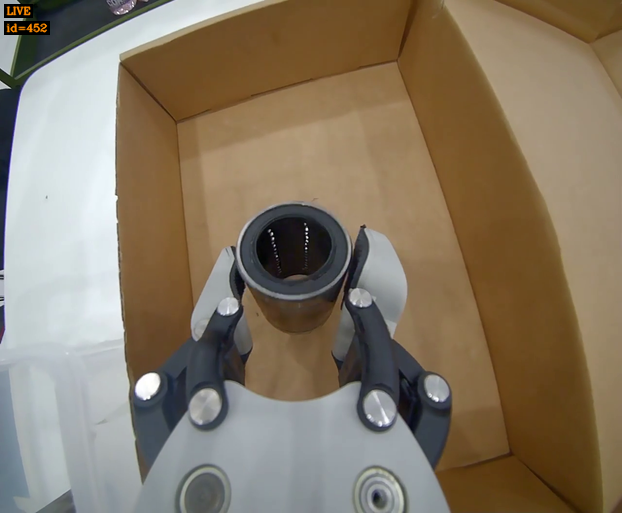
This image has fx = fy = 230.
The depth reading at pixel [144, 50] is 6 inches.
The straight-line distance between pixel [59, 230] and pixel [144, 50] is 7 inches.
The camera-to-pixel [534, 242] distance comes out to 4 inches.
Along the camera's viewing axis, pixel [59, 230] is 8 inches out.
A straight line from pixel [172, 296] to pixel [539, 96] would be 10 inches long.
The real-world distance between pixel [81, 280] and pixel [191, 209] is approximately 5 inches.
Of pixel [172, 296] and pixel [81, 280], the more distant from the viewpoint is pixel [81, 280].
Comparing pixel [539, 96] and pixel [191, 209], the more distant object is pixel [191, 209].
